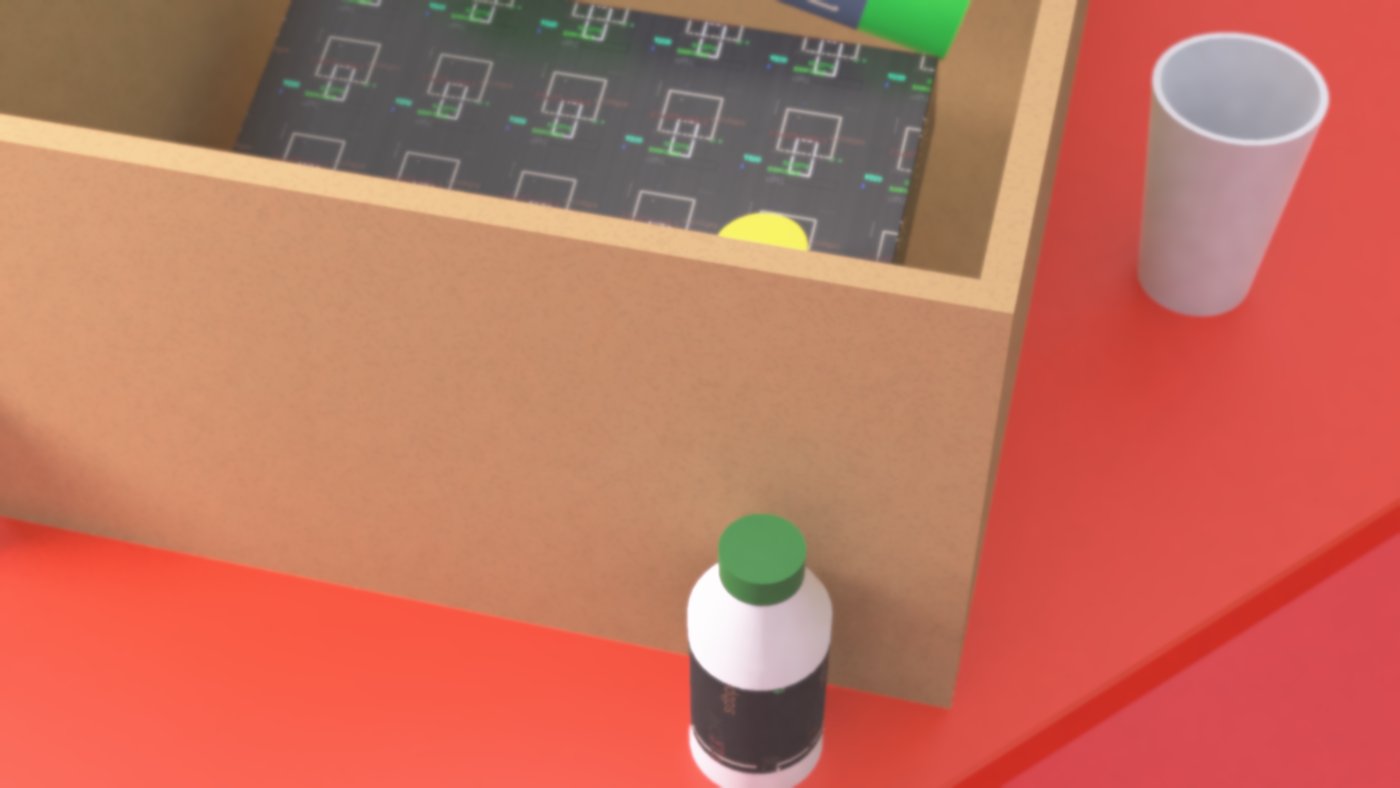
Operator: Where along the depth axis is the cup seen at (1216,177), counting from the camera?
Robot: 86.1 centimetres
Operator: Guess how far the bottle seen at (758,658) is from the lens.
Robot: 70.6 centimetres
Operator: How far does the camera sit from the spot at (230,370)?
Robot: 74.7 centimetres
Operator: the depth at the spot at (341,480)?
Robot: 78.1 centimetres
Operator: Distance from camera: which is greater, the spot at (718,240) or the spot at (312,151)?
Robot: the spot at (312,151)
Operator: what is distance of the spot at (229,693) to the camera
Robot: 80.1 centimetres
